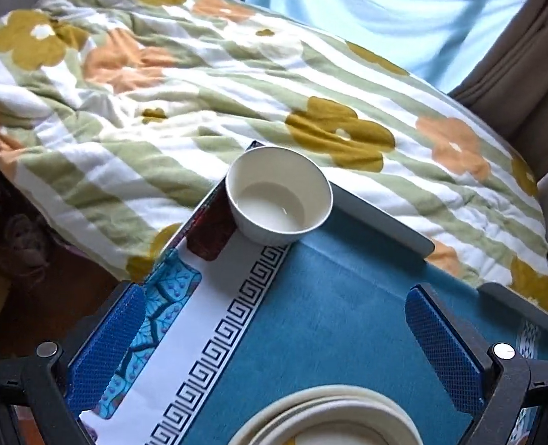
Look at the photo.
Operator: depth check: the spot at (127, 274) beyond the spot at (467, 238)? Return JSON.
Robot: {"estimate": false}
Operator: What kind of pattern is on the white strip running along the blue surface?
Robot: A black Greek key pattern
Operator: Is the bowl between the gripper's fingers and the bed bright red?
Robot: No, it's cream or off-white.
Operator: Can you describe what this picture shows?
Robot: A gripper reaches over a blue surface holding a cream bowl and a stack of pale dishes, next to a bed with a flowered, striped cover.
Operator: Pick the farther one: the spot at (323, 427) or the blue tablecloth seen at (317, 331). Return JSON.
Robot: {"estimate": "blue tablecloth seen at (317, 331)"}
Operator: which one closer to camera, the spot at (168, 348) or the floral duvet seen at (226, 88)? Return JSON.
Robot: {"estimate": "spot at (168, 348)"}
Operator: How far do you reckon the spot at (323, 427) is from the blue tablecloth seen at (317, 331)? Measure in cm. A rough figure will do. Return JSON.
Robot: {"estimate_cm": 10}
